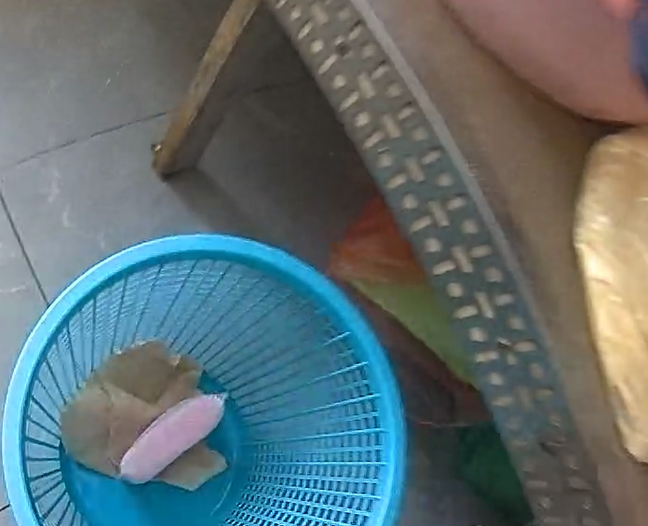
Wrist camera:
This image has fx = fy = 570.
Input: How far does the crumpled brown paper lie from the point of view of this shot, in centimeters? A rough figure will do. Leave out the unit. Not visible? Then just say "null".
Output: 43
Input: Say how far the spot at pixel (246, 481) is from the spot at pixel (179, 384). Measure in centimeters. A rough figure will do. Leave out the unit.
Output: 11
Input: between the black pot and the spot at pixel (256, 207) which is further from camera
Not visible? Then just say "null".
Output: null
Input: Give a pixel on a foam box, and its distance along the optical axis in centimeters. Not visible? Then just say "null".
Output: null
